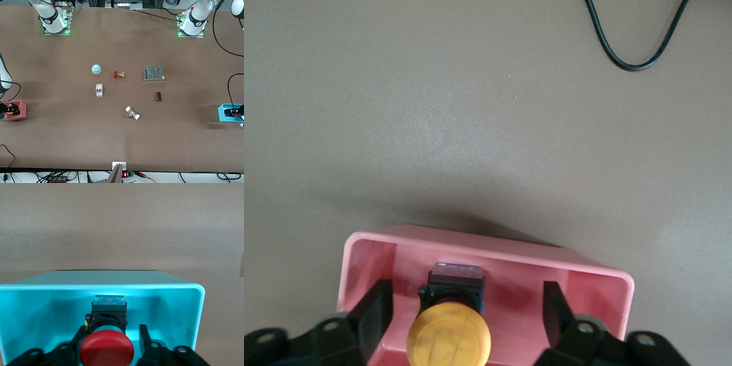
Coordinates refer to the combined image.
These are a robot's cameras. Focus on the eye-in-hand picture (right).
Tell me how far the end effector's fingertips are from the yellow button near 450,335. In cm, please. About 3.4 cm
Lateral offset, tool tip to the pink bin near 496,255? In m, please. 0.014 m to the right
